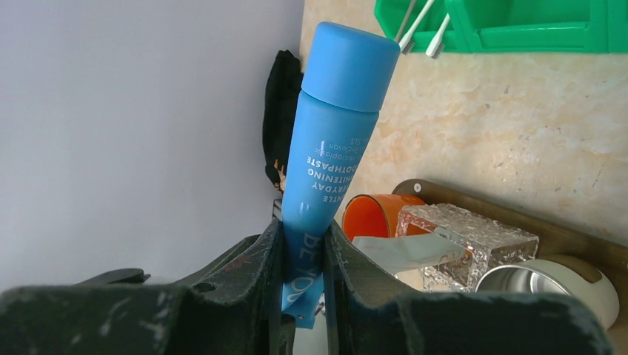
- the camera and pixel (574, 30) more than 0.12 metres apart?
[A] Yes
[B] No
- [A]
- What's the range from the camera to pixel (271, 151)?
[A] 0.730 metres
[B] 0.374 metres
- [A]
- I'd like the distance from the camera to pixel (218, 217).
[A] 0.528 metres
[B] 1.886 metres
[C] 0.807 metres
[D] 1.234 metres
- [C]
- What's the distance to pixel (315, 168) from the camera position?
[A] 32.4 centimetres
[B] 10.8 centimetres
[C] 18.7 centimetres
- [B]
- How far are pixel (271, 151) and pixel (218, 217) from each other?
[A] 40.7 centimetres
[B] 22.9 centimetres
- [B]
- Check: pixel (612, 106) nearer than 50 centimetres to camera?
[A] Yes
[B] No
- [A]
